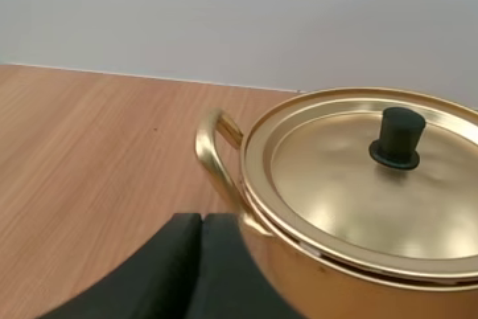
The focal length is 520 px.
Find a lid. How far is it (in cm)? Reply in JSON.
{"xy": [419, 189], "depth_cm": 25.2}
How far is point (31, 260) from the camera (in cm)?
29.5
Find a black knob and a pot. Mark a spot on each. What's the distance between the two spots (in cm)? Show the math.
Black knob: at (392, 150), depth ≈ 26.4 cm
Pot: at (390, 207), depth ≈ 24.2 cm
Difference in the image plane ≈ 2.6 cm
Depth difference = 26.4 − 24.2 = 2.2 cm
Straight-line distance = √(difference in the image plane² + depth difference²) = √(2.6² + 2.2²) = 3.4 cm
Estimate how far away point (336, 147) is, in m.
0.281
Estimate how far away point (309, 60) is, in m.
0.485
